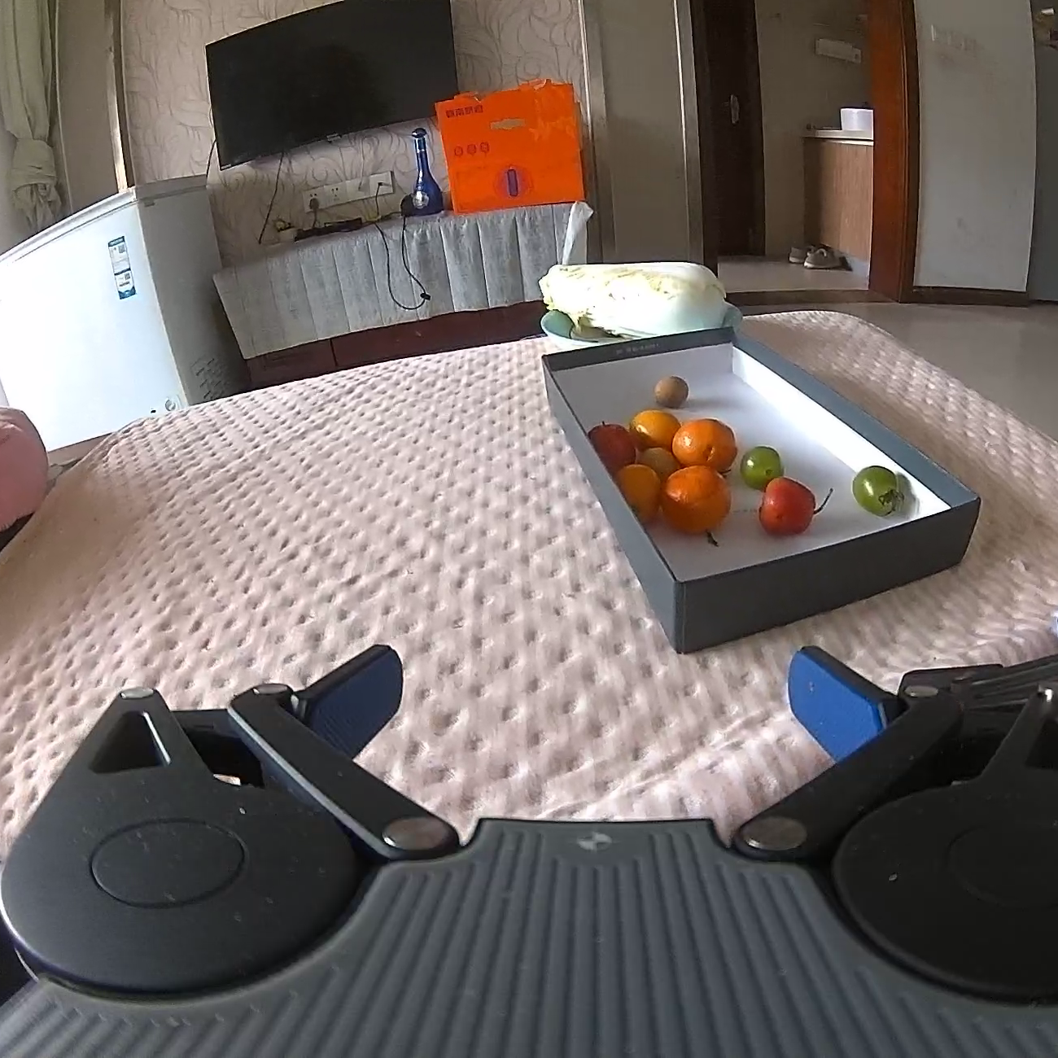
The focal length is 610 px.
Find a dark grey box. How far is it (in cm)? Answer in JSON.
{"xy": [727, 604], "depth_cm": 25.1}
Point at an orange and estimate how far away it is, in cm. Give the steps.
Position in the image: (695, 494)
Endpoints: (661, 499), (730, 499)
Apparent size = 730 − 661 = 69 px
True size ≈ 3.8 cm
Distance = focal length × true size / apparent size = 610 × 3.8 / 69 = 33.6 cm
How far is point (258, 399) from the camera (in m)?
0.59
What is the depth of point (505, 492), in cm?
38.8
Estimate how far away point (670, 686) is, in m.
0.25
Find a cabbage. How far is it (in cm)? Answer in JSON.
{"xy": [672, 295], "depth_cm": 53.7}
